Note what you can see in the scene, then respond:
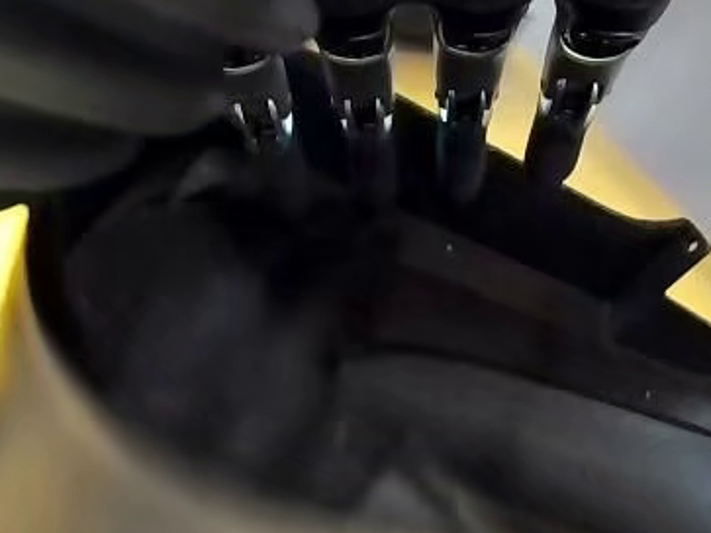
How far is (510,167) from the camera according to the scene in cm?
15.7

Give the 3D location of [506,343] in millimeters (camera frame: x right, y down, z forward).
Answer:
(38, 20, 153)

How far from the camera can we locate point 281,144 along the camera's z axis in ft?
0.47

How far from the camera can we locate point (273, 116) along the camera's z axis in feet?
0.43

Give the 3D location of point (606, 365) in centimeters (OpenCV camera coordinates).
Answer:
(7.2, 2.8, 17.0)

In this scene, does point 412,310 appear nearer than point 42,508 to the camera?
No

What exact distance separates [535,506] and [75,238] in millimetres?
104

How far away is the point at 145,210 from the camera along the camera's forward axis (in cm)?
12.2

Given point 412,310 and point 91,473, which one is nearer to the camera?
point 91,473

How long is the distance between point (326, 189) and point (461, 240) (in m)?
0.04

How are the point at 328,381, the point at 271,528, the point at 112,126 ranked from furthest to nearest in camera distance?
the point at 328,381 → the point at 271,528 → the point at 112,126

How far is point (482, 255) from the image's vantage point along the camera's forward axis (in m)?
0.17

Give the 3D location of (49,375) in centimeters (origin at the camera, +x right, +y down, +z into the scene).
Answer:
(-5.0, 1.8, 10.8)

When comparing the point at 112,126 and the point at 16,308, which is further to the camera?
the point at 16,308

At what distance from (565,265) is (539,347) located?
0.03m

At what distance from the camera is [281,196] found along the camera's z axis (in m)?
0.14

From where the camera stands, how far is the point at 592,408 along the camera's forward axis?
0.16 m

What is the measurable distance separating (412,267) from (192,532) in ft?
0.27

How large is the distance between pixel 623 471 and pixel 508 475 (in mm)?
36

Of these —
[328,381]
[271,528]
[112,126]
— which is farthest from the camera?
[328,381]

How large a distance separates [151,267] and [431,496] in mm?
68

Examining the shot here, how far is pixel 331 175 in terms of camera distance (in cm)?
15.2

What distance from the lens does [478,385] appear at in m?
0.14
